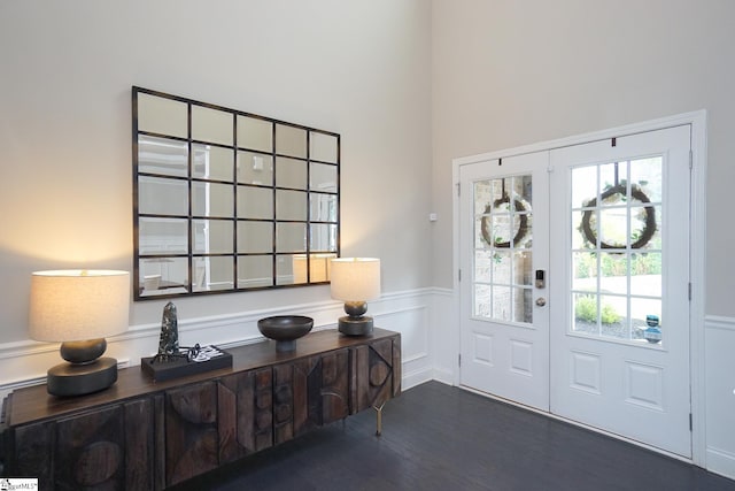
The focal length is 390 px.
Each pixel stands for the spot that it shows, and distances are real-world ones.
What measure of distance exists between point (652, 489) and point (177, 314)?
2.94 meters

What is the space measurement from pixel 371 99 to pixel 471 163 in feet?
3.59

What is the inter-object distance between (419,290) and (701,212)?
223 cm

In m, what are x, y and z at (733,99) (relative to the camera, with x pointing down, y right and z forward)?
(-0.88, 2.20, 2.34)

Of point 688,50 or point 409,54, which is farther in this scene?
point 409,54

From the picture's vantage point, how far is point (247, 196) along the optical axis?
104 inches

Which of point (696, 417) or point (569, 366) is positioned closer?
point (696, 417)

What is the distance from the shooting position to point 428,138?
3.96m

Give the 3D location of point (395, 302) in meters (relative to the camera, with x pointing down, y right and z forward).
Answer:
(0.54, 0.26, 3.64)

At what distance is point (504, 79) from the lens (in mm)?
3408

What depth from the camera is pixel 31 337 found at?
1729mm

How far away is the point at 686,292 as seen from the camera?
2.51 meters

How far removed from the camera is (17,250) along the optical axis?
6.26 feet

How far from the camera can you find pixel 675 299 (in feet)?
8.38

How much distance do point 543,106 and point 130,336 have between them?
11.1 ft

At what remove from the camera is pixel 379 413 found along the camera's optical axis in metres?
2.86

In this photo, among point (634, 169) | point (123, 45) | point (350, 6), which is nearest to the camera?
point (123, 45)

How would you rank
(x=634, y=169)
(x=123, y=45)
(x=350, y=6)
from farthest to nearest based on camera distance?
(x=350, y=6) > (x=634, y=169) > (x=123, y=45)

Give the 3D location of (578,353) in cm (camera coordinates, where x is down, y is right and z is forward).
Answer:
(83, 163, 299)

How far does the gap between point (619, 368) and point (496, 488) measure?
1.31m

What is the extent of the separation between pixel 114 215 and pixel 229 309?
88 cm

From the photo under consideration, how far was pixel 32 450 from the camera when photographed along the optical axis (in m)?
1.52
